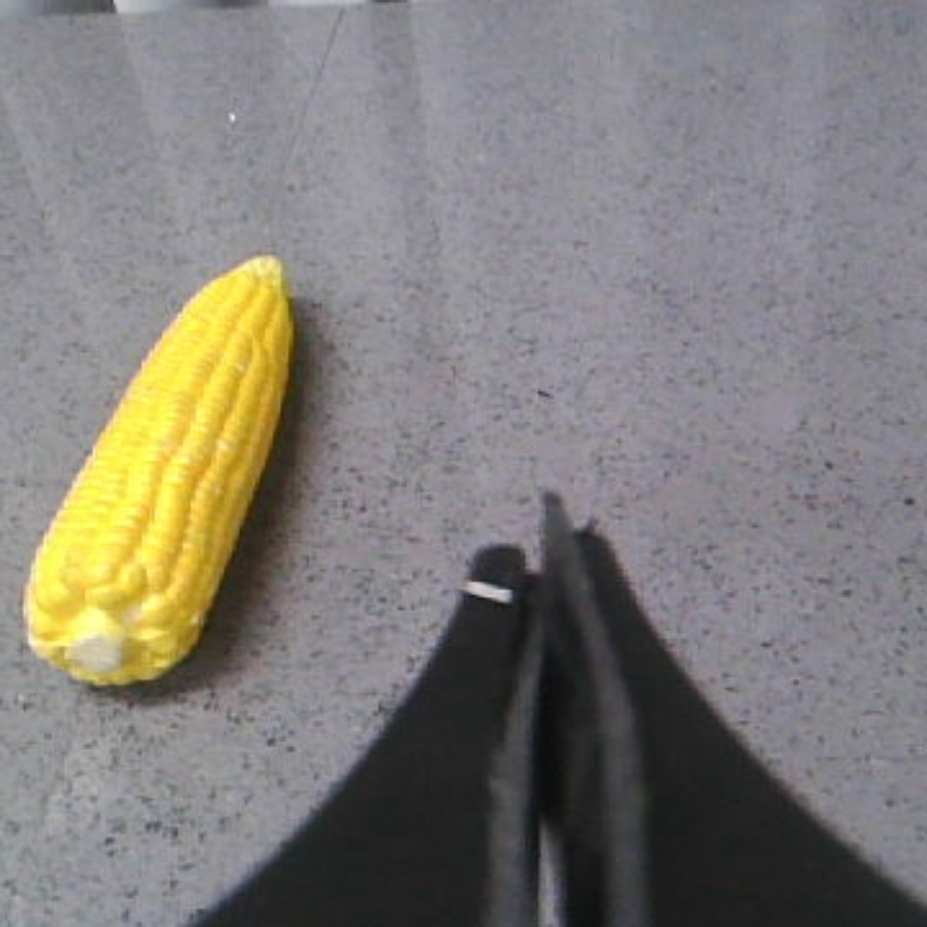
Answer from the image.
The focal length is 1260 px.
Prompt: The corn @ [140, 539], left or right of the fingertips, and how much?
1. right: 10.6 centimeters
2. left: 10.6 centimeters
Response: 2

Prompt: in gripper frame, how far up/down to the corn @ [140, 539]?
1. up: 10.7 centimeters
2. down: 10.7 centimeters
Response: 2

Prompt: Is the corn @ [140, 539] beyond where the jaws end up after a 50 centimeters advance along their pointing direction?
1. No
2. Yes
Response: 1

